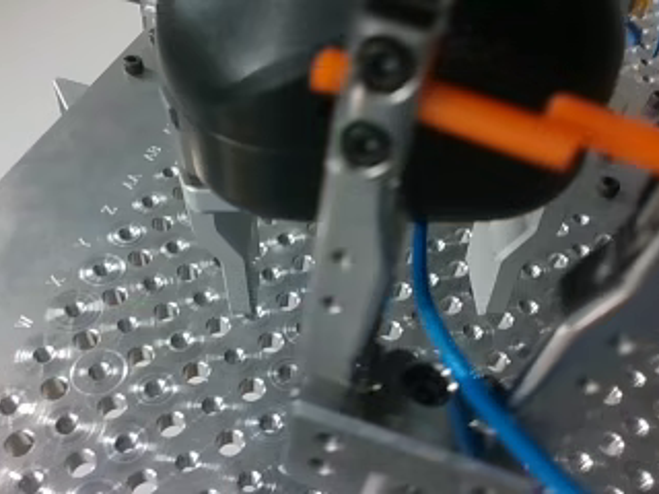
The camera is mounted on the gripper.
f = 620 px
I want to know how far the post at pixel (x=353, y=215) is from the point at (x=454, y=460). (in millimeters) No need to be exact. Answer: Close to 33 mm.
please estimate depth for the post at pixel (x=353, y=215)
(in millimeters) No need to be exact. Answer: About 54 mm from the camera.
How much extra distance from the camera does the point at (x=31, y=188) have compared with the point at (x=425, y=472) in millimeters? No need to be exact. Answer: 188 mm more distance.
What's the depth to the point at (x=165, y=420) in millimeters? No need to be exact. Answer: 199 mm, roughly.
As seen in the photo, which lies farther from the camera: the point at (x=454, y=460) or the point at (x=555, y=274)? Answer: The point at (x=555, y=274) is farther.
